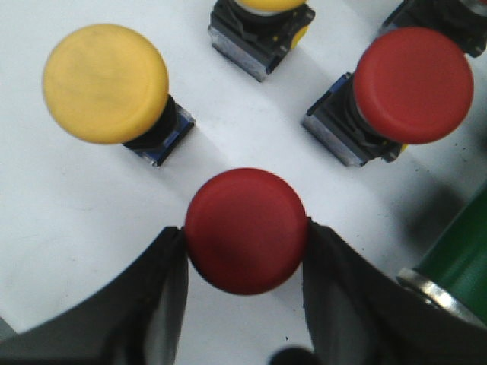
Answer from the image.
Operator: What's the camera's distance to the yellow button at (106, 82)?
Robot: 115 millimeters.
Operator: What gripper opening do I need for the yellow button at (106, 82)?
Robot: roughly 38 millimeters
